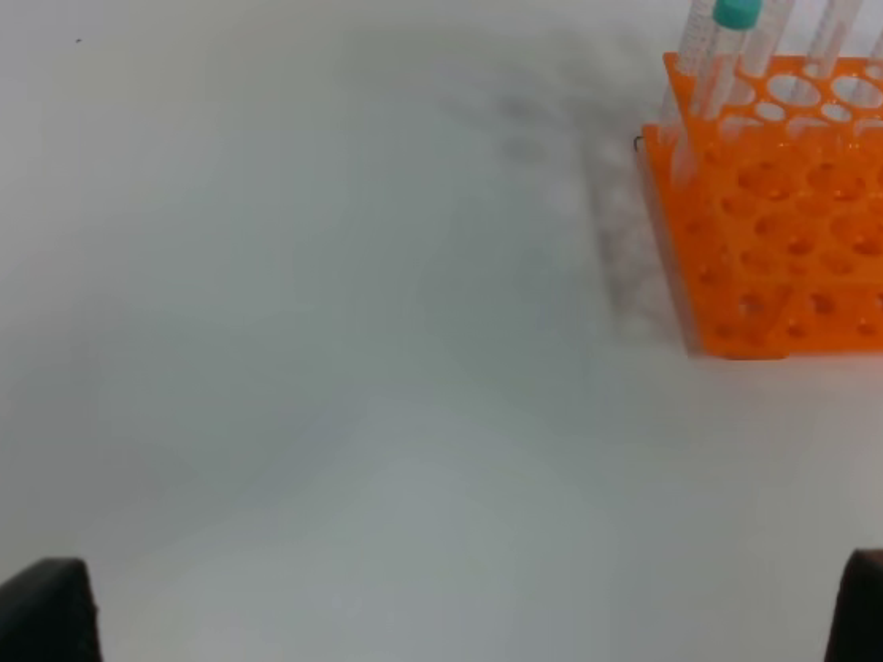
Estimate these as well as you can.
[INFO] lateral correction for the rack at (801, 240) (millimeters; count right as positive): +159
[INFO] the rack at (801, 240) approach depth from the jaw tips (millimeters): 322
